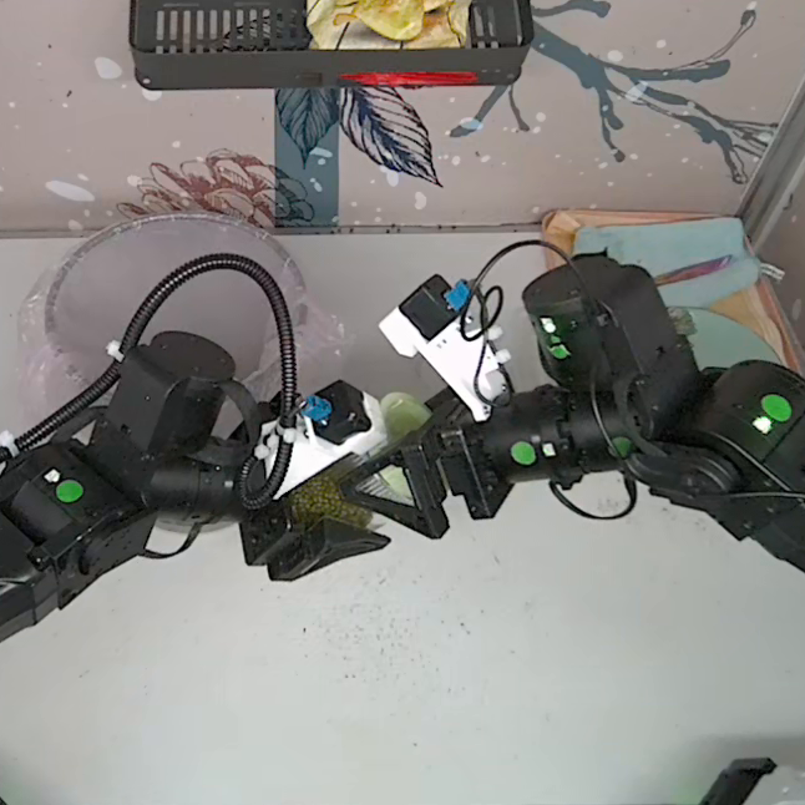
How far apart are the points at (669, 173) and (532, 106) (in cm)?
23.3
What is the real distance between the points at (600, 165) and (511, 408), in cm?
75.9
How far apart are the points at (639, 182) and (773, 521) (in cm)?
87.2
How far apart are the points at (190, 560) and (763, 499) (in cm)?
37.6
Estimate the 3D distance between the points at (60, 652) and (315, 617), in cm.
25.1
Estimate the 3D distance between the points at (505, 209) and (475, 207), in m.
0.041
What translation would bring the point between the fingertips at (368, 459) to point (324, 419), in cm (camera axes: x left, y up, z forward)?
3.6, 3.8, -7.2
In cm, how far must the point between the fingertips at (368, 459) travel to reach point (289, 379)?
11.2
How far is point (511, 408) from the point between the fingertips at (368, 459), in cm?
12.3
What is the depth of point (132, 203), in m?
1.261
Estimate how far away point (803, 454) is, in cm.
46.3
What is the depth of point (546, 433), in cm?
55.0
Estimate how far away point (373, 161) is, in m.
1.217
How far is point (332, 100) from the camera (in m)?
1.149
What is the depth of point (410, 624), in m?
0.892
